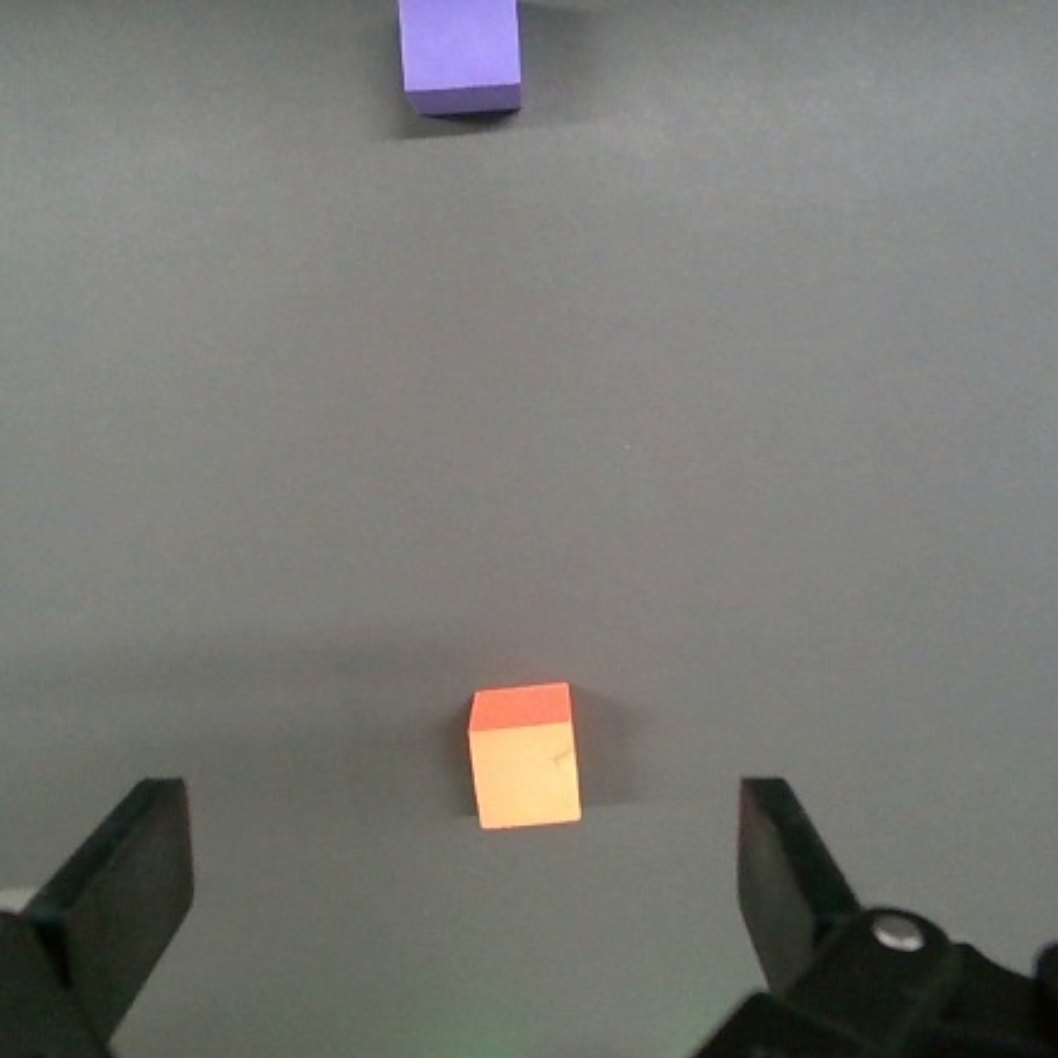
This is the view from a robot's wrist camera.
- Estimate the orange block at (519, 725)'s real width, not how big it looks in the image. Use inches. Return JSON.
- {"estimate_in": 2.3}
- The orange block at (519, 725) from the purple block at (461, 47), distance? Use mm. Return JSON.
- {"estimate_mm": 376}
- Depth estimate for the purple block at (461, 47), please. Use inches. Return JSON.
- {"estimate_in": 19.1}
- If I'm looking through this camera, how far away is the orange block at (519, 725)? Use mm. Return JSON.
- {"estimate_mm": 552}
